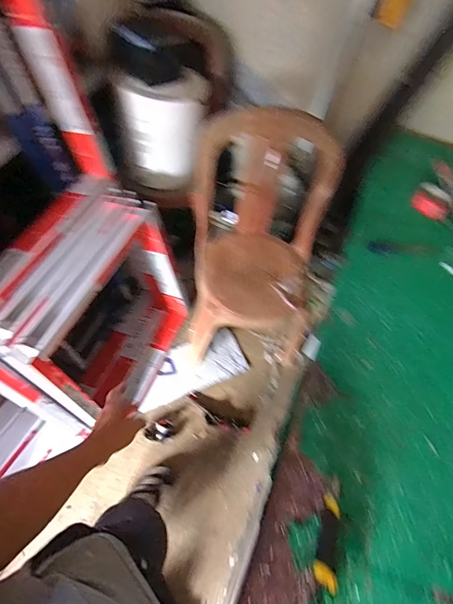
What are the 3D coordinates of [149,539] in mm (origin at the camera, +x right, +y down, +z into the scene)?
(-137, 420, 640)

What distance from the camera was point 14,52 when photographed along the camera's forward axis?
84.2 centimetres

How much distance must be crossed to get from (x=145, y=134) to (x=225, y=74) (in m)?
0.434

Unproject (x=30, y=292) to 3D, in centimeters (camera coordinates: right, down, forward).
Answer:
(-49.7, -2.3, 92.1)

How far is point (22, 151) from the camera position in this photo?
1.079 m

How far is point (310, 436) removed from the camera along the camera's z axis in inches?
29.22

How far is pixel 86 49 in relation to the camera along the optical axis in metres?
1.181

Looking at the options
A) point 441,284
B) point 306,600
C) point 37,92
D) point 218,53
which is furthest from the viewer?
point 218,53

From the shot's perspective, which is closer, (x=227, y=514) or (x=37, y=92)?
(x=37, y=92)

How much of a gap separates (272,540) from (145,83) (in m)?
1.237

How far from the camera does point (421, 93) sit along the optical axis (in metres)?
1.133

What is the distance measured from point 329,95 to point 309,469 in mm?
1285

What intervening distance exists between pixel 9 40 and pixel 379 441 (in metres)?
1.206

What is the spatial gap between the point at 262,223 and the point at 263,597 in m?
1.084

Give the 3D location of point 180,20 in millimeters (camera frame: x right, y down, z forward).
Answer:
(-148, -917, 1179)

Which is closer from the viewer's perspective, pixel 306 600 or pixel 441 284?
pixel 306 600

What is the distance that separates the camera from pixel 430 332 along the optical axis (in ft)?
3.087

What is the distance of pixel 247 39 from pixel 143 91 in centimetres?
46.8

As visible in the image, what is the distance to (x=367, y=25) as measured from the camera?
1.152 meters

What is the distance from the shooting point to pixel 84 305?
921 mm

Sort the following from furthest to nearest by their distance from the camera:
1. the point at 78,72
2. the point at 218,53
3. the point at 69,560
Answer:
the point at 218,53, the point at 78,72, the point at 69,560

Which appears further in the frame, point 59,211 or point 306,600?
point 59,211

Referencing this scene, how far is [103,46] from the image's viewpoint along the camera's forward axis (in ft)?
3.932
